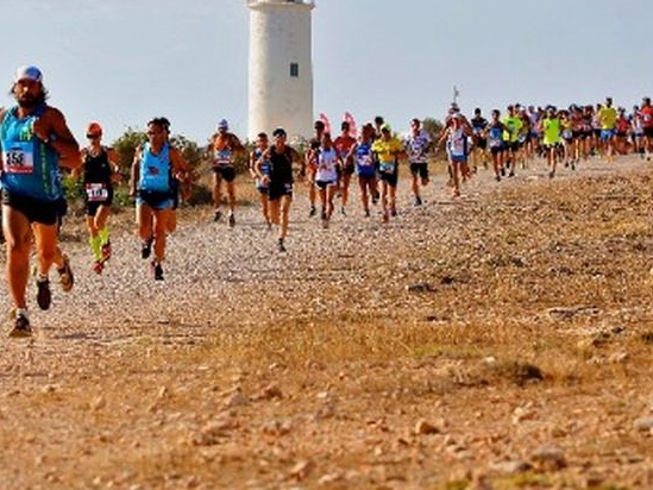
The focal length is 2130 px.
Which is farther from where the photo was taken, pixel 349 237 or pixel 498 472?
pixel 349 237

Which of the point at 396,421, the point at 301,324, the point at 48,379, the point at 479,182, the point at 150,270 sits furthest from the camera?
the point at 479,182

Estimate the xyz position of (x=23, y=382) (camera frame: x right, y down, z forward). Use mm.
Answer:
(-1778, 808, 12430)

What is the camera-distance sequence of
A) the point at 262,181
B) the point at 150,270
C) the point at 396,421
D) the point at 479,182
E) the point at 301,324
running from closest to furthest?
the point at 396,421
the point at 301,324
the point at 150,270
the point at 262,181
the point at 479,182

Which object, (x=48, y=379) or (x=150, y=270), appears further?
(x=150, y=270)

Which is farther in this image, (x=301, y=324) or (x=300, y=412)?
(x=301, y=324)

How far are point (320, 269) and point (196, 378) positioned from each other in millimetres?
10824

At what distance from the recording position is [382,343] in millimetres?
14272

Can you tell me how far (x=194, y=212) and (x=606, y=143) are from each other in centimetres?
2430

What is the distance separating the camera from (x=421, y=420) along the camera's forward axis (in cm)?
1034

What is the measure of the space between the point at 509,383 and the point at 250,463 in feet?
9.68

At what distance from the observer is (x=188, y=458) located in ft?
30.1

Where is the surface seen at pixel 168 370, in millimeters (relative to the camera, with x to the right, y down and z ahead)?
(-964, 766, 12973)

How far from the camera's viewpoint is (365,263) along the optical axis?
24079 millimetres

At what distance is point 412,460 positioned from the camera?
906 cm

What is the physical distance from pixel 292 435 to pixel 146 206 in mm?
12512

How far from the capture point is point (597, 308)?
1758 centimetres

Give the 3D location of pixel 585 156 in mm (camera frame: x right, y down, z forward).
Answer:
(7218, -2476, 60104)

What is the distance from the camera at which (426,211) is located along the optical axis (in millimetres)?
35859

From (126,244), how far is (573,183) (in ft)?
51.6

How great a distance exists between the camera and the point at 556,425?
10.0 meters

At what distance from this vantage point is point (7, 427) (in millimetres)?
10395

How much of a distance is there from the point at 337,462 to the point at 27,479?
1.31 meters
